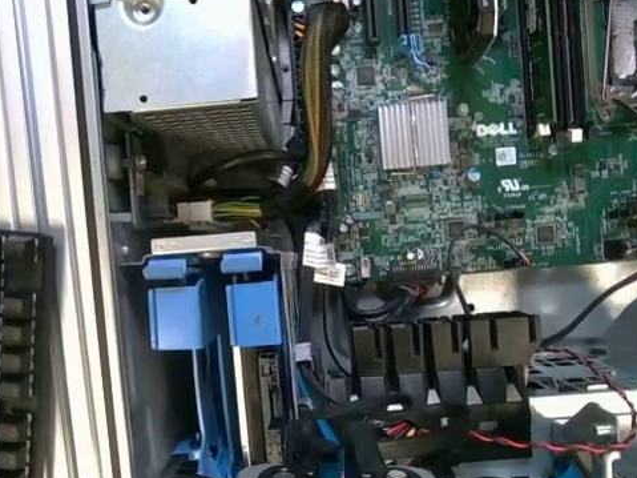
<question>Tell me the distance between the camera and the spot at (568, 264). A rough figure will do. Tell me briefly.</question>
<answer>Around 0.36 m.</answer>
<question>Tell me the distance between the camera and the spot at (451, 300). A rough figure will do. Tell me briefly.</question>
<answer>Around 0.37 m.</answer>
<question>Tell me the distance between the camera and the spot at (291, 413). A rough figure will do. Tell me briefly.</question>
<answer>Around 0.22 m.</answer>
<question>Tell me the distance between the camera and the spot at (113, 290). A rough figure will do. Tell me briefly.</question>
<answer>Around 0.20 m.</answer>
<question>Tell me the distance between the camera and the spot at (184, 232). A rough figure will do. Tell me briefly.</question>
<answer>Around 0.27 m.</answer>
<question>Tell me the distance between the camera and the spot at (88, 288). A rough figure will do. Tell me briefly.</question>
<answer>Around 0.38 m.</answer>
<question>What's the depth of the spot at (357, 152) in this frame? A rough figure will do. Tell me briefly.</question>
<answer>It's about 0.36 m away.</answer>
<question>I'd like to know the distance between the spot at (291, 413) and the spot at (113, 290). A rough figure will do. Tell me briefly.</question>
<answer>My estimate is 0.09 m.</answer>
